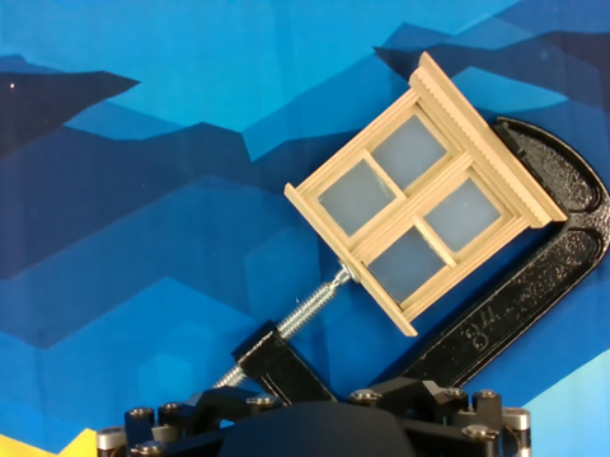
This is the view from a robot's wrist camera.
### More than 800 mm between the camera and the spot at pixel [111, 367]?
no

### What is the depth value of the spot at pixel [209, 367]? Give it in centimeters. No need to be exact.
~45 cm

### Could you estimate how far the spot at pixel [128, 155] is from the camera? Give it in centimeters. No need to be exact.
~45 cm

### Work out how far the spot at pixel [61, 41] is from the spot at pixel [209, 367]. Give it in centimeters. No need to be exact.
~27 cm

